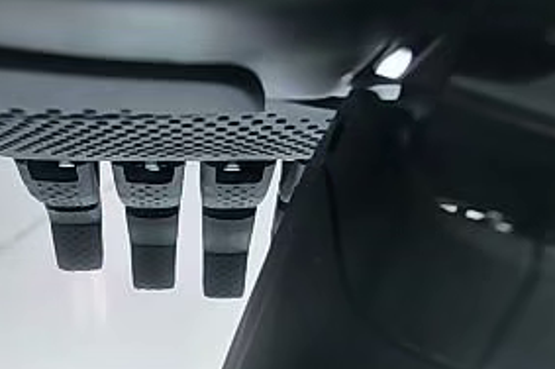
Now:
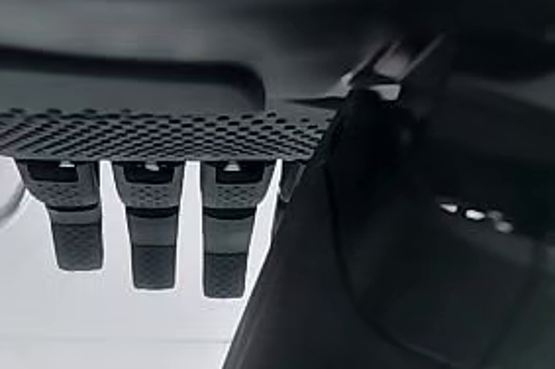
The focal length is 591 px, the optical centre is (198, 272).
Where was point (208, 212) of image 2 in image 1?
on the gripper
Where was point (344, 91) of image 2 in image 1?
on the gripper
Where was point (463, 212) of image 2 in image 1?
on the gripper
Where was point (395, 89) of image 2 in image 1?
on the gripper
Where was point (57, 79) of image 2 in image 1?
on the gripper
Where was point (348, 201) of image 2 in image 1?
on the gripper
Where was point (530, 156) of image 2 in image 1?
on the gripper
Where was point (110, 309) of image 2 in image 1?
hidden
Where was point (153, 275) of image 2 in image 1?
on the gripper
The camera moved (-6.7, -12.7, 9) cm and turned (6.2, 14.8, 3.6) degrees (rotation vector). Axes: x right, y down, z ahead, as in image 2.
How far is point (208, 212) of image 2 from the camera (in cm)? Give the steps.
Same point in image 1: it moves with the camera, so can't triangulate
Estimated depth ≈ 17.1 cm
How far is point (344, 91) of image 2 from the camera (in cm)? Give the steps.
Same point in image 1: it moves with the camera, so can't triangulate
Estimated depth ≈ 6.3 cm
